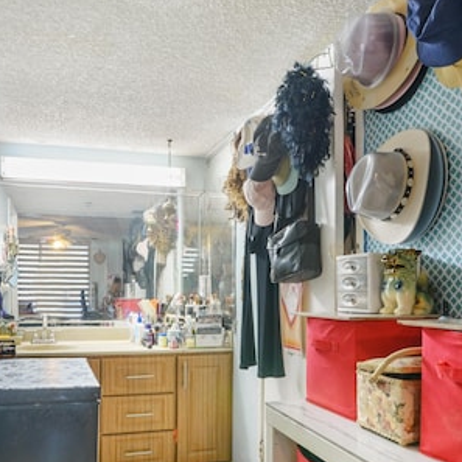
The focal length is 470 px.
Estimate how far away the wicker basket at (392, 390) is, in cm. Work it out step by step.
Edge pixels: (403, 348), (403, 445)
Physical size ≈ 26.0 cm
Size in the image = 445 - 348 = 97 px
Depth = focal length × physical size / size in the image = 470 × 26.0 / 97 = 126.0 cm
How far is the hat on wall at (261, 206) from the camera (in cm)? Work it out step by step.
Edge pixels: (259, 181), (259, 226)
Physical size ≈ 22.1 cm
Size in the image = 226 - 181 = 45 px
Depth = focal length × physical size / size in the image = 470 × 22.1 / 45 = 230.8 cm
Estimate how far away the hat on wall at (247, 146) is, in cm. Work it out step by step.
Edge pixels: (253, 116), (243, 171)
Physical size ≈ 29.8 cm
Size in the image = √((253 - 243)² + (171 - 116)²) = 56 px
Depth = focal length × physical size / size in the image = 470 × 29.8 / 56 = 250.1 cm
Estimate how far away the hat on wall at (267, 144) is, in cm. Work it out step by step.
Edge pixels: (272, 115), (264, 181)
Physical size ≈ 30.6 cm
Size in the image = √((272 - 264)² + (181 - 115)²) = 66 px
Depth = focal length × physical size / size in the image = 470 × 30.6 / 66 = 217.9 cm
